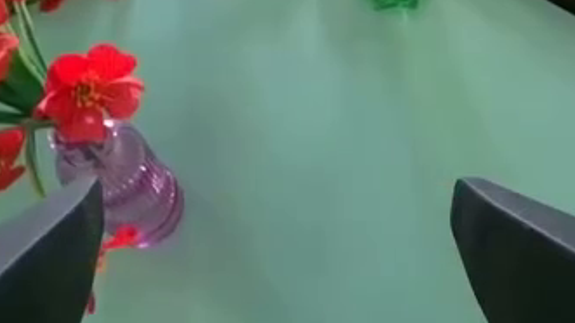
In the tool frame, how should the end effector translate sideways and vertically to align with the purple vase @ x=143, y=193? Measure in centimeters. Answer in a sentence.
In the tool frame, pointing the fingers straight at the purple vase @ x=143, y=193 calls for a shift of 7.4 centimeters left and 12.8 centimeters down.
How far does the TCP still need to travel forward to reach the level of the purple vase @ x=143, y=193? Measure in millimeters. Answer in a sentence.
Along the tool axis, the purple vase @ x=143, y=193 sits beyond the tool tip by 238 millimeters.
